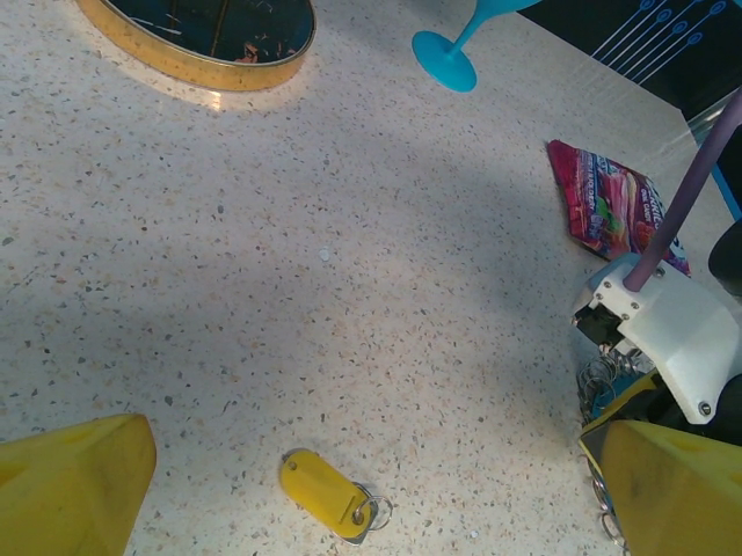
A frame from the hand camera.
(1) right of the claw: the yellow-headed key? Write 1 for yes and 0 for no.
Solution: 0
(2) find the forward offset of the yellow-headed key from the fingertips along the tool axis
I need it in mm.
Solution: Something like 71 millimetres.
